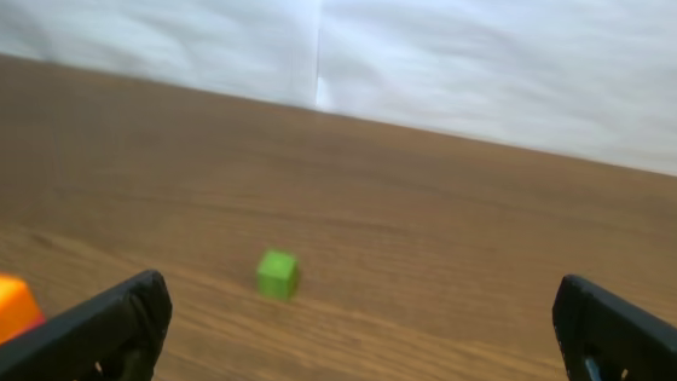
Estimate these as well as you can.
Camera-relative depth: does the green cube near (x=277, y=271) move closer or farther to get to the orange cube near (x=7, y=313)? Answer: closer
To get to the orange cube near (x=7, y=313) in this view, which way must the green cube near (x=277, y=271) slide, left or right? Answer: left
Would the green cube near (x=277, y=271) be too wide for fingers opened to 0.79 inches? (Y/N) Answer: Y
